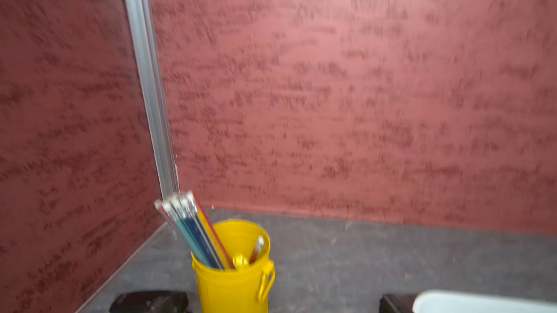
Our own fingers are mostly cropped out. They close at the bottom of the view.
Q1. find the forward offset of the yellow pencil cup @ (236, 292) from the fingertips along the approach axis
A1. 10.1 centimeters or so.

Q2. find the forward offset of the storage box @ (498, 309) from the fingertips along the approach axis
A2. 12.0 centimeters or so.

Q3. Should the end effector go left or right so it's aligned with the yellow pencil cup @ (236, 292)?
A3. Going by the photo, left.

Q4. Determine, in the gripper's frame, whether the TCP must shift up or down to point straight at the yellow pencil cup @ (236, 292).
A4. You'd move down.

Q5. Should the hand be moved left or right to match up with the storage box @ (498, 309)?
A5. That's right.

